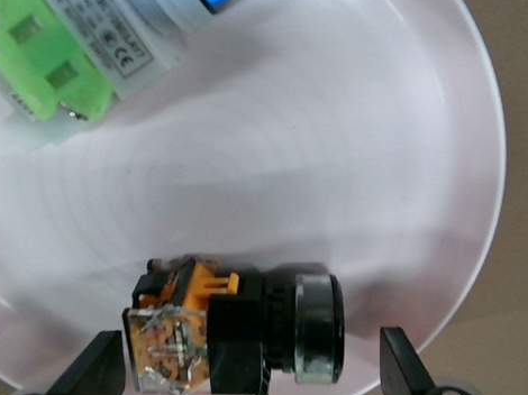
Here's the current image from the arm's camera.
end effector lateral offset to the small green-and-grey component located at column 28, row 44 ... Left by 4.6 cm.
L/R of the small white plate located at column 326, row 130 w.r.t. gripper ... Right.
the small green-and-grey component located at column 28, row 44 up/down from approach axis (gripper frame) ... Up by 9.7 cm.
the small green-and-grey component located at column 28, row 44 distance from lens ... 9.7 cm.
the small white plate z distance from camera ... 13.6 cm.
the small white plate vert. offset from the gripper axis, wrist cam ... Up by 7.7 cm.
